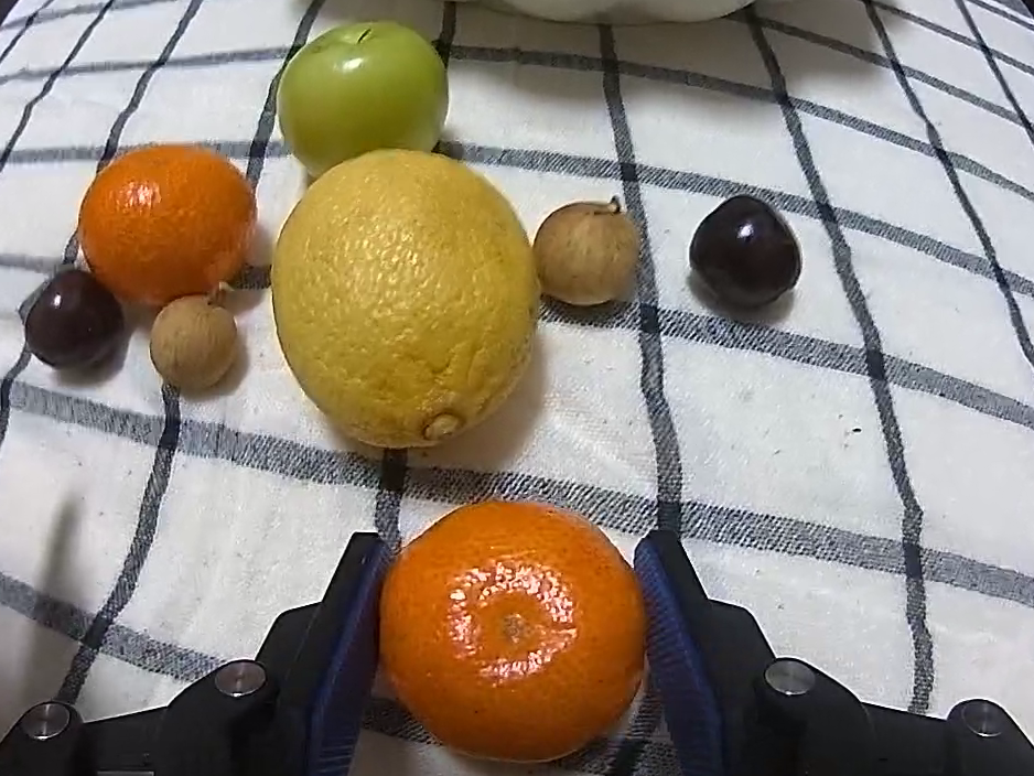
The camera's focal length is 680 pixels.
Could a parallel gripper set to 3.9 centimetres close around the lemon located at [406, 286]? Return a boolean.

false

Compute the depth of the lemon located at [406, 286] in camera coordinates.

113 millimetres

